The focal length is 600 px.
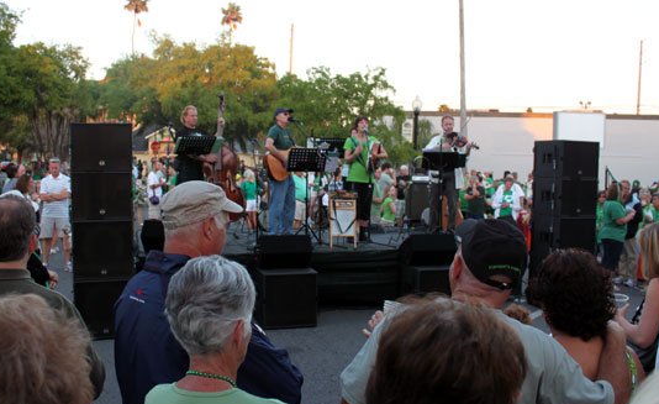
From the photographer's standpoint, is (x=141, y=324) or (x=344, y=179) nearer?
(x=141, y=324)

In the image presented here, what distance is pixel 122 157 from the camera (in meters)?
7.26

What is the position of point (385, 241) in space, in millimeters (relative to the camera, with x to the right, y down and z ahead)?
(953, 671, 10180)

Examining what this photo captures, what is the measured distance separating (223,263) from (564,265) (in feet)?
4.65

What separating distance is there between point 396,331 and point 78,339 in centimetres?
72

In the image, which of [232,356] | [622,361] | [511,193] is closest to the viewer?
[232,356]

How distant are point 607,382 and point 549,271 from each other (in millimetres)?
517

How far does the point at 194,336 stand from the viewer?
2.02m

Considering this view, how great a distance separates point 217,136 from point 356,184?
262 cm

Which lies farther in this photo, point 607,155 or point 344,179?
point 607,155

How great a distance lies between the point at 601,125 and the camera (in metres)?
31.9

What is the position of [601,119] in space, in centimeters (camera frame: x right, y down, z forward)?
(1436, -436, 3187)

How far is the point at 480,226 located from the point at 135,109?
50194 millimetres

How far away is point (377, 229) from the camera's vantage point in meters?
12.1

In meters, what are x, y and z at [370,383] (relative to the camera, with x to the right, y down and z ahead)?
(0.10, 0.44, 1.43)

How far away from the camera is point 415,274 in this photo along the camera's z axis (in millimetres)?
8332

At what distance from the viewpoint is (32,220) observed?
3.08 meters

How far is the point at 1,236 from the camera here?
2872 mm

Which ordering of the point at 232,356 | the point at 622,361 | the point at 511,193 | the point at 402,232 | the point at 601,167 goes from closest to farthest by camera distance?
the point at 232,356 → the point at 622,361 → the point at 402,232 → the point at 511,193 → the point at 601,167

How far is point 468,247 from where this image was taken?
2.27 m

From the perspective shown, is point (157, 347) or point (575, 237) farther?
point (575, 237)

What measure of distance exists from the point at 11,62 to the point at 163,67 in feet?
70.6

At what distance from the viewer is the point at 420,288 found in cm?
821
